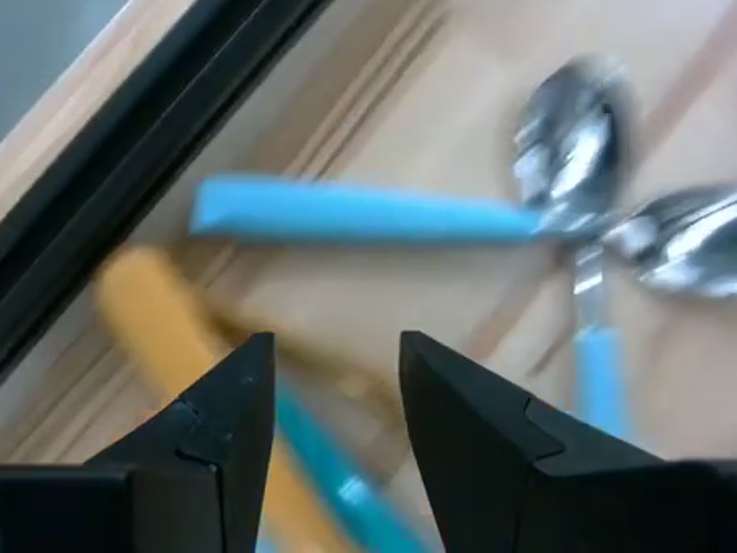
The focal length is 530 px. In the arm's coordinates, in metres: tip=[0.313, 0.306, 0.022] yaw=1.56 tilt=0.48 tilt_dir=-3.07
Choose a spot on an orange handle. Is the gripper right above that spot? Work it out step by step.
Orange handle: pixel (159, 309)
Going straight down, the gripper lands at: (338, 352)
Offset right in the image: about -0.044 m
Offset up in the image: about 0.011 m
Image right, in the arm's axes = (cos(yaw), sin(yaw)) = (cos(1.56), sin(1.56)) = (0.011, 1.000)
Image up, in the arm's axes = (-sin(yaw), cos(yaw)) = (-1.000, 0.011)
Move = offset right * image right + offset up * image up = -0.044 * (0.011, 1.000) + 0.011 * (-1.000, 0.011) = (-0.011, -0.044) m
New position = tip + move = (0.313, 0.306) + (-0.011, -0.044) = (0.302, 0.262) m
Distance to move = sqrt((-0.011)^2 + (-0.044)^2) = 0.045 m
Lined up (within 0.02 m)? 0.045 >= 0.02, so no
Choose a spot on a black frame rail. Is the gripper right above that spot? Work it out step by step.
Black frame rail: pixel (97, 214)
Going straight down, the gripper lands at: (338, 352)
Offset right in the image: about -0.057 m
Offset up in the image: about 0.033 m
Image right, in the arm's axes = (cos(yaw), sin(yaw)) = (cos(1.56), sin(1.56)) = (0.011, 1.000)
Image up, in the arm's axes = (-sin(yaw), cos(yaw)) = (-1.000, 0.011)
Move = offset right * image right + offset up * image up = -0.057 * (0.011, 1.000) + 0.033 * (-1.000, 0.011) = (-0.034, -0.057) m
New position = tip + move = (0.313, 0.306) + (-0.034, -0.057) = (0.279, 0.249) m
Distance to move = sqrt((-0.034)^2 + (-0.057)^2) = 0.066 m
Lined up (within 0.02 m)? 0.066 >= 0.02, so no
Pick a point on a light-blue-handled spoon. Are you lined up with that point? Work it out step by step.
Light-blue-handled spoon: pixel (372, 214)
Going straight down, the gripper lands at: (338, 352)
Offset right in the image: about 0.009 m
Offset up in the image: about 0.034 m
Image right, in the arm's axes = (cos(yaw), sin(yaw)) = (cos(1.56), sin(1.56)) = (0.011, 1.000)
Image up, in the arm's axes = (-sin(yaw), cos(yaw)) = (-1.000, 0.011)
Move = offset right * image right + offset up * image up = 0.009 * (0.011, 1.000) + 0.034 * (-1.000, 0.011) = (-0.034, 0.009) m
New position = tip + move = (0.313, 0.306) + (-0.034, 0.009) = (0.279, 0.315) m
Distance to move = sqrt((-0.034)^2 + 0.009^2) = 0.035 m
Lined up (within 0.02 m)? 0.035 >= 0.02, so no
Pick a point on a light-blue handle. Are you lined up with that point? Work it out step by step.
Light-blue handle: pixel (330, 466)
Going straight down, the gripper lands at: (338, 352)
Offset right in the image: about -0.003 m
Offset up in the image: about -0.028 m
Image right, in the arm's axes = (cos(yaw), sin(yaw)) = (cos(1.56), sin(1.56)) = (0.011, 1.000)
Image up, in the arm's axes = (-sin(yaw), cos(yaw)) = (-1.000, 0.011)
Move = offset right * image right + offset up * image up = -0.003 * (0.011, 1.000) + (-0.028) * (-1.000, 0.011) = (0.028, -0.003) m
New position = tip + move = (0.313, 0.306) + (0.028, -0.003) = (0.341, 0.303) m
Distance to move = sqrt(0.028^2 + (-0.003)^2) = 0.028 m
Lined up (within 0.02 m)? 0.028 >= 0.02, so no
